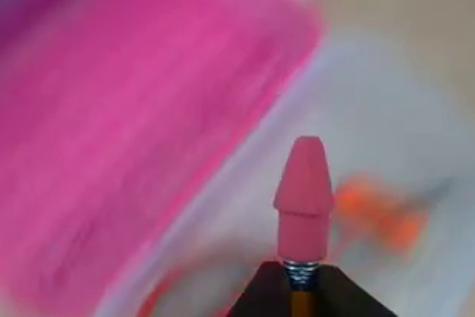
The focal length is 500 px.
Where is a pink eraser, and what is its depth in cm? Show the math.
Position in the image: (304, 198)
Endpoints: (274, 199), (333, 199)
Size in the image = 333 - 274 = 59 px
Physical size ≈ 1.2 cm
Distance = focal length · physical size / size in the image = 500 · 1.2 / 59 = 10.2 cm
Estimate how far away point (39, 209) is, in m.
0.257
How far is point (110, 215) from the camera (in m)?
0.264
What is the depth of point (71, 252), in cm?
25.4
